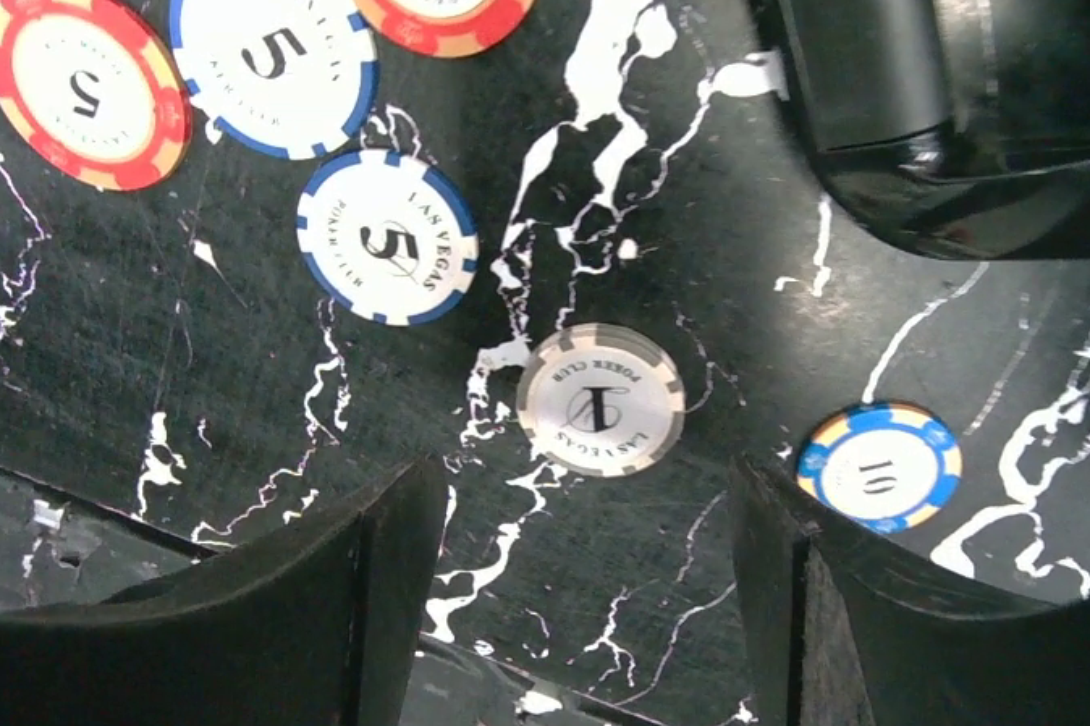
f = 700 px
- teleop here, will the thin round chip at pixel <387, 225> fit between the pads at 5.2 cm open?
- Yes.
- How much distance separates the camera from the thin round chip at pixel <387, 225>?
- Estimated at 15.2 cm.
